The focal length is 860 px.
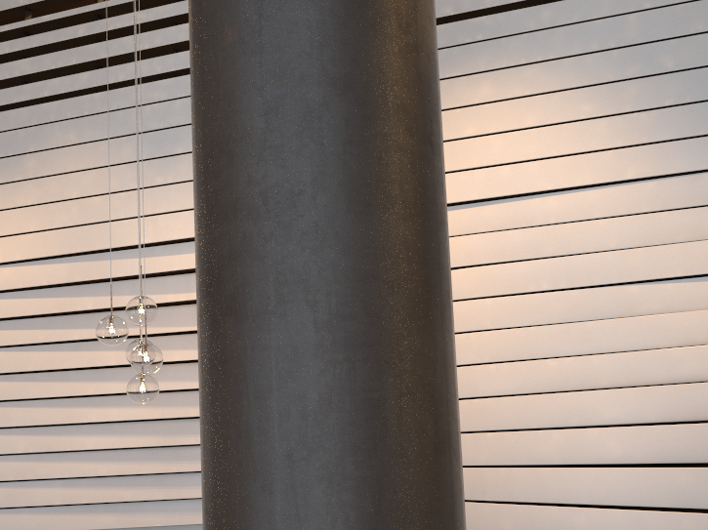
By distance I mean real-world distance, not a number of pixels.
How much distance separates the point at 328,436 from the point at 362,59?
50 centimetres

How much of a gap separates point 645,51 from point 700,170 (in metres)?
0.70

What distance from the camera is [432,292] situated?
1173mm

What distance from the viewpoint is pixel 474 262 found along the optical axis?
469cm

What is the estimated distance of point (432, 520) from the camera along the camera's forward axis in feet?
3.59

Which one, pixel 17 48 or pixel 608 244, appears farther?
pixel 17 48

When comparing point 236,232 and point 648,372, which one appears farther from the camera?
point 648,372

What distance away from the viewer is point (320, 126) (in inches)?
44.9

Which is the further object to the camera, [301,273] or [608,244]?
[608,244]

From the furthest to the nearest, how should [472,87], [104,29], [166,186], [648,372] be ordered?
[104,29] > [166,186] > [472,87] > [648,372]

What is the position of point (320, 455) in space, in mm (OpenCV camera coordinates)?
(-41, 237, 1060)

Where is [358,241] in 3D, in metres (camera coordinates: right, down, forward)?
(0.01, -0.03, 1.12)

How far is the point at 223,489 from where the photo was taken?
111 cm

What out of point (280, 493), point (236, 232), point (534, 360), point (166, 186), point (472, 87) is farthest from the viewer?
point (166, 186)

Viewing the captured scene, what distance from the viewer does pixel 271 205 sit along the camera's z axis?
44.5 inches

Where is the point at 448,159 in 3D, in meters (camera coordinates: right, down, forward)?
(0.53, -0.58, 4.84)

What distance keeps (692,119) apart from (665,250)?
0.69m

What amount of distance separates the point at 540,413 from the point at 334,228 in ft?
11.1

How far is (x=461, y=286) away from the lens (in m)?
4.70

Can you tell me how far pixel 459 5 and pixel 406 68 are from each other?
3975mm

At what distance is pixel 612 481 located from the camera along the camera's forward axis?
3.77 m

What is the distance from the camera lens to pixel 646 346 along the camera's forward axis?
4.19m

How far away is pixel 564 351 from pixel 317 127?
3.48m
